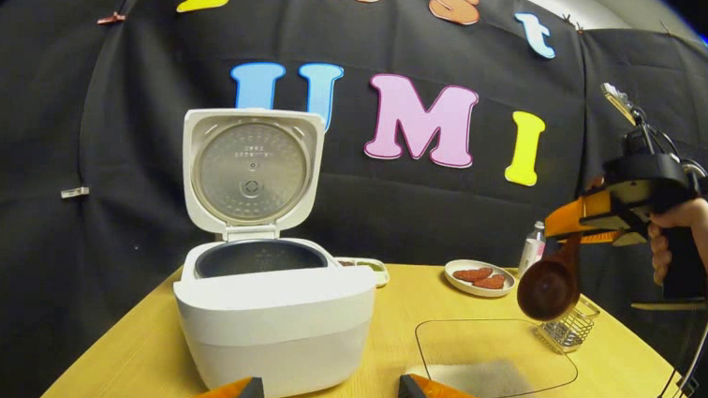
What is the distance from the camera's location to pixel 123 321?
15.36 inches

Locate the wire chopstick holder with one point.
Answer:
[567,327]

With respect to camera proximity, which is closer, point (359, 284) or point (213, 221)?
point (359, 284)

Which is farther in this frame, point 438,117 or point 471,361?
point 438,117

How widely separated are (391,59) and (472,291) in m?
0.789

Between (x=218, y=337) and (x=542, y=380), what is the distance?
49.9 centimetres

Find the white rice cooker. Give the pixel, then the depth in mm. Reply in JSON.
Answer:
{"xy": [272, 315], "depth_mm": 252}

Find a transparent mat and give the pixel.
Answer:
[493, 357]

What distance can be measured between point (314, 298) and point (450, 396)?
0.628ft

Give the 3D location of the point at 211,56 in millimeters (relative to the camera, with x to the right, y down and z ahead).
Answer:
(-413, -520, 750)

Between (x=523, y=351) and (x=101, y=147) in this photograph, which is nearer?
(x=523, y=351)

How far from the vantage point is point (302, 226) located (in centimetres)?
86.1

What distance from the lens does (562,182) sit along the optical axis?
96.9 cm

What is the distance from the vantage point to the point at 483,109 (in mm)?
892

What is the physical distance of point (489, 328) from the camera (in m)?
0.516

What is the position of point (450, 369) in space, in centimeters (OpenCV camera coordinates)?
(16.3, 29.7, 38.4)

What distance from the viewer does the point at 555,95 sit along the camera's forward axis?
3.057 ft

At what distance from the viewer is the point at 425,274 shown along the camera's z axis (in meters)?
0.794

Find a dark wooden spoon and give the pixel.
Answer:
(550,287)

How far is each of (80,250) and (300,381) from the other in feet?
2.785

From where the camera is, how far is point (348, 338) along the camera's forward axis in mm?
298
